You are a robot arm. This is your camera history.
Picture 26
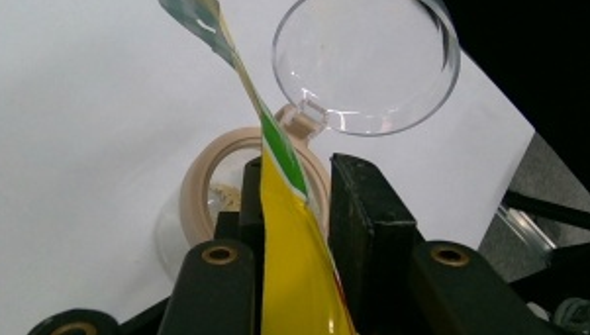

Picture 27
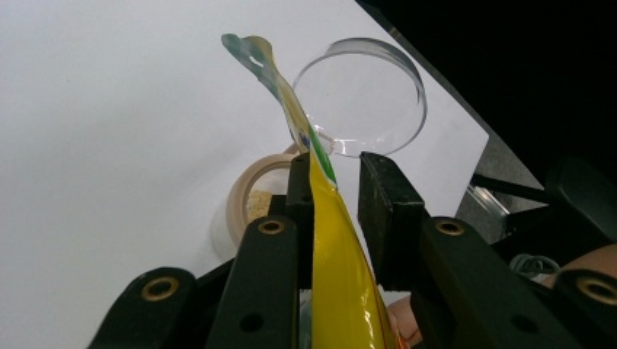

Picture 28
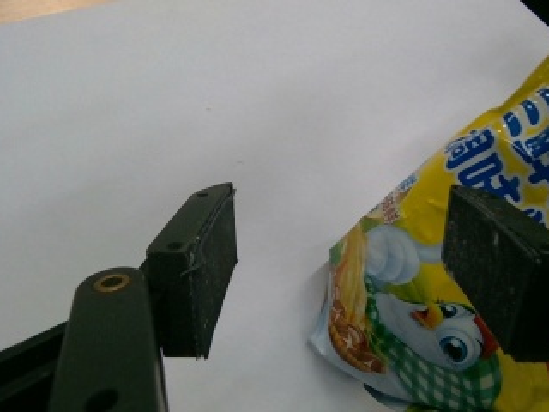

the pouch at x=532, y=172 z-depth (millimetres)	126
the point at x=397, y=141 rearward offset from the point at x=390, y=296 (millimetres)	147
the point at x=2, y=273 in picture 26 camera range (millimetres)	222
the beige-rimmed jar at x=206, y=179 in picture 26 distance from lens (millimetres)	196
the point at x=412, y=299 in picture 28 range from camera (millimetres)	149
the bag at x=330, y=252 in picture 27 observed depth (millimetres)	77
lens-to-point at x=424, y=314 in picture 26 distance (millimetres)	70
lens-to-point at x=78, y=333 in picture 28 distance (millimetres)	59
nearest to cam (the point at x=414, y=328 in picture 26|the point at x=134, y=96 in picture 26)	point at x=414, y=328 in picture 26
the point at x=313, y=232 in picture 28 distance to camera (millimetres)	245
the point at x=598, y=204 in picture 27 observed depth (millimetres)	353
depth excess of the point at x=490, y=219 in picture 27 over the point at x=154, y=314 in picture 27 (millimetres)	1334
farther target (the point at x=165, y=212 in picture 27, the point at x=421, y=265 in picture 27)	point at x=165, y=212 in picture 27
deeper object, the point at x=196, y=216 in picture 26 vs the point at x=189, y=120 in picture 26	point at x=189, y=120 in picture 26
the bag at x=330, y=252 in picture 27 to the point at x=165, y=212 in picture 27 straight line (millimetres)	224
